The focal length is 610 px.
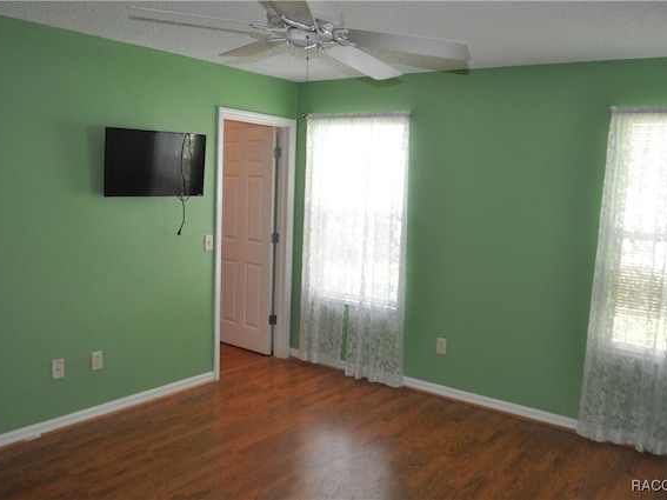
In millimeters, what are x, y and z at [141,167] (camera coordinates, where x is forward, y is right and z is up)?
(3979, -1236, 531)

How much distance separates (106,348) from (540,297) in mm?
2893

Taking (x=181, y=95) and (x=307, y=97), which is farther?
(x=307, y=97)

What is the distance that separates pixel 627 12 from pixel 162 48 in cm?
279

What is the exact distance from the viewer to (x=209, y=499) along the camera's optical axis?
3052mm

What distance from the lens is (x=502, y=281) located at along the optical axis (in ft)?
14.0

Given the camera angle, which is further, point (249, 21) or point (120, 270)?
point (120, 270)

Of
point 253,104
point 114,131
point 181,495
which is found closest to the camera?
point 181,495

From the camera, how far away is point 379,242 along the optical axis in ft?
15.5

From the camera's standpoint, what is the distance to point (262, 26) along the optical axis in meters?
2.21

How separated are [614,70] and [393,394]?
2.68 m

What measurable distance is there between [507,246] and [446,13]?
1.87 meters

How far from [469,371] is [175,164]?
2.55 meters

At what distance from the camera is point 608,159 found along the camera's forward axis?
3.70 metres

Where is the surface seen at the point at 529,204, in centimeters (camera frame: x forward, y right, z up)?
(411, 132, 31)

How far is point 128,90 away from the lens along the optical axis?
13.0ft

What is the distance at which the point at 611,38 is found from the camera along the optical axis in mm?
3208

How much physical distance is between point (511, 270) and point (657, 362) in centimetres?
106

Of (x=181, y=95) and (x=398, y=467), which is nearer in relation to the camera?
(x=398, y=467)

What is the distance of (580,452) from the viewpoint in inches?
146

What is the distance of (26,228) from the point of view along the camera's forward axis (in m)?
3.52

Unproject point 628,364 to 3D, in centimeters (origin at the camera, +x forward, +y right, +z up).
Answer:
(375, 182, -70)

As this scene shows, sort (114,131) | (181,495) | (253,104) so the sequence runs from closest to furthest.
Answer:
(181,495) < (114,131) < (253,104)
